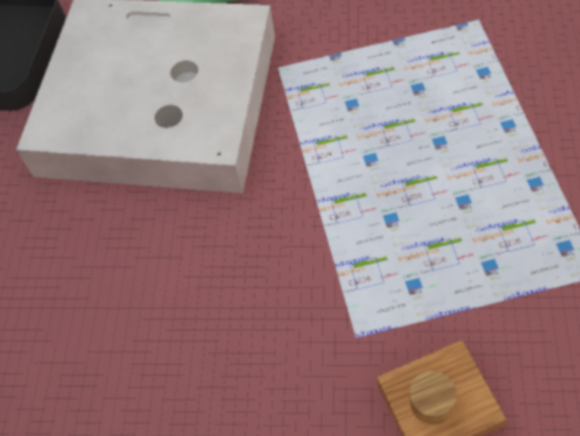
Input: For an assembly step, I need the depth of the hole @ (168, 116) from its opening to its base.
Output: 29 millimeters.
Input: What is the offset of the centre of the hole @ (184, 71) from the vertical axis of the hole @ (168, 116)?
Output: 53 millimeters.
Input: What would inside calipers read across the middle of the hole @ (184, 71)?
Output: 27 millimeters.
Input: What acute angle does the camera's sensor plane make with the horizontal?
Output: 30°.
